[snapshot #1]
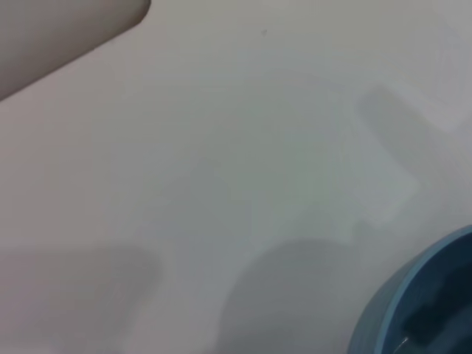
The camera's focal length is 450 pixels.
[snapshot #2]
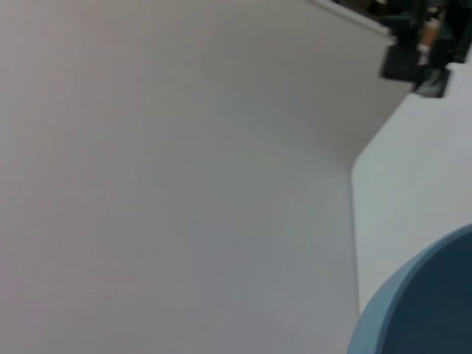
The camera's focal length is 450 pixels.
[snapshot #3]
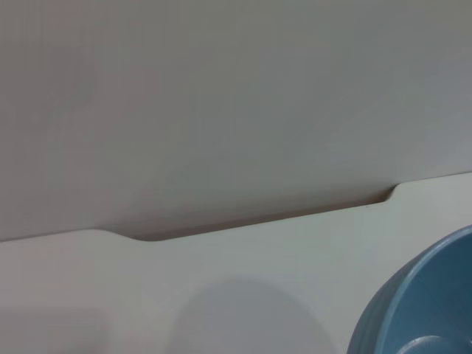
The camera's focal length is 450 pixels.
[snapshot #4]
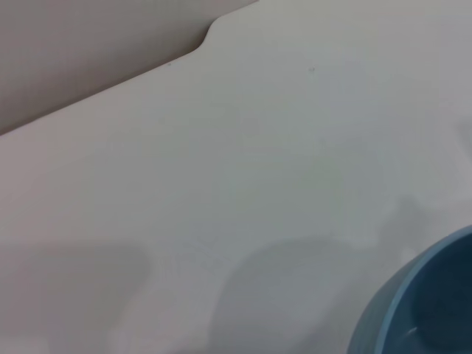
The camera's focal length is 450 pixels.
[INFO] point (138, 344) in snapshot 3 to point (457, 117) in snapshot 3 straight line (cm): 40.8
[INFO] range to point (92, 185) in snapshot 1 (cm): 30.7
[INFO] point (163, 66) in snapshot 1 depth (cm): 37.5
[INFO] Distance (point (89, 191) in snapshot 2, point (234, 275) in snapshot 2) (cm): 19.0
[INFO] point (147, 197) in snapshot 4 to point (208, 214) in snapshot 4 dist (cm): 4.5
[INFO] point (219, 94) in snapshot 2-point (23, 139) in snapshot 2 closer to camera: point (23, 139) in snapshot 2
